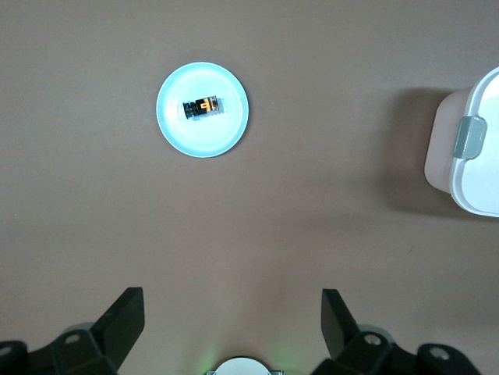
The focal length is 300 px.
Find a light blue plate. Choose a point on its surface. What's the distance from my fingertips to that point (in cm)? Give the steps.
Where the fingertips would meet: pixel (233, 305), depth ≈ 16.4 cm
Light blue plate: pixel (207, 136), depth ≈ 61.9 cm
Forward = object depth − fingertip depth = 61.9 − 16.4 = 45.5 cm
Right of the fingertips ≈ -8.2 cm
Down from the fingertips ≈ -17.4 cm
Total distance = √(forward² + right² + down²) = √(45.5² + (-8.2)² + (-17.4)²) = 49.4 cm
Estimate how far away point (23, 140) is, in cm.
63.7
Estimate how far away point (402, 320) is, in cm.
69.0
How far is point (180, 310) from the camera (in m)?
0.698
